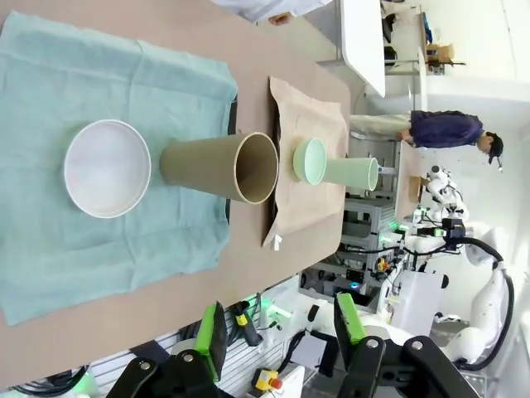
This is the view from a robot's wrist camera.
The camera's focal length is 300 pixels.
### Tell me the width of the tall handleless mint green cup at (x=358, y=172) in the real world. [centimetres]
roughly 7.3 cm

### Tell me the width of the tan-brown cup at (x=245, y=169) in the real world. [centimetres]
roughly 6.9 cm

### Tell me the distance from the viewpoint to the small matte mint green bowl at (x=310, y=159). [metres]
It's roughly 0.732 m from the lens.

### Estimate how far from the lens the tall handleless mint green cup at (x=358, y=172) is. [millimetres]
About 724 mm.

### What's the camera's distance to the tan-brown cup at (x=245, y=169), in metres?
Maybe 0.408 m.

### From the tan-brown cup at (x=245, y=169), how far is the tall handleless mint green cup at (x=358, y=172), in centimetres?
41.5 cm or so.

